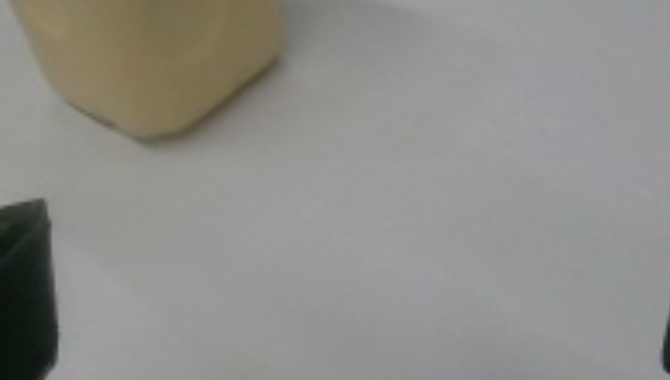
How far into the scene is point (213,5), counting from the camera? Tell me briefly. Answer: Around 26.5 cm.
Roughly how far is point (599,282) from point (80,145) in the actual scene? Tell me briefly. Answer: Around 19.9 cm.
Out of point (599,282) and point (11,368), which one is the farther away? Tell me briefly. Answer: Probably point (599,282).
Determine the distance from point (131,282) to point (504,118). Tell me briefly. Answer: roughly 14.6 cm
